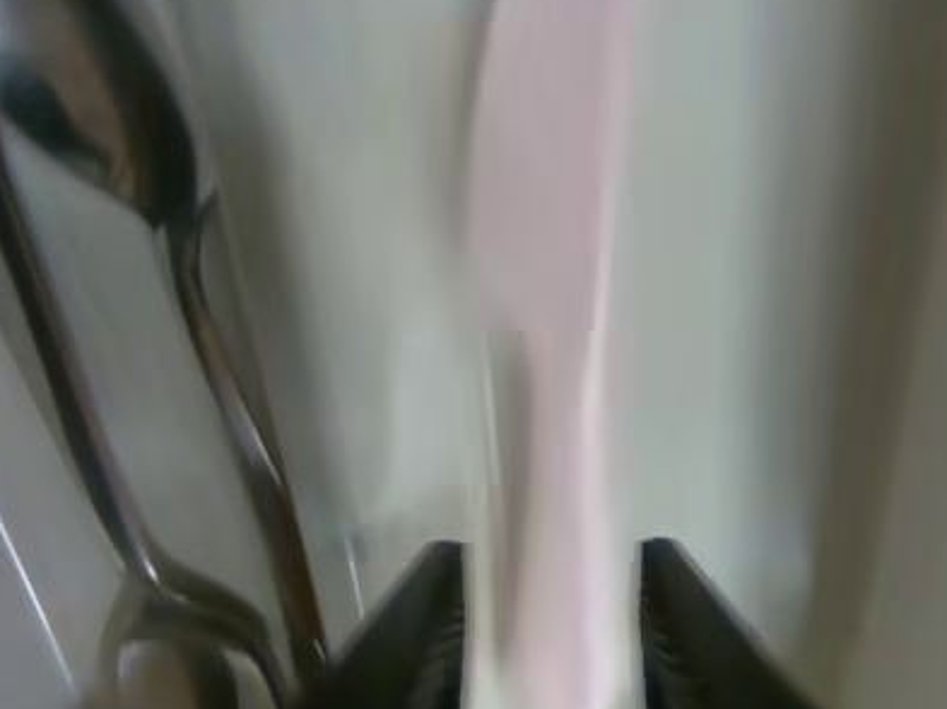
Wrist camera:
Shift needed to aim at the metal utensil @ [34, 32], excluding any forward motion? (in metres) Positive means right and up.
-0.079, 0.057
Give the along-axis distance from the fingertip plane to the metal utensil @ [34, 32]. (in metres)
0.052
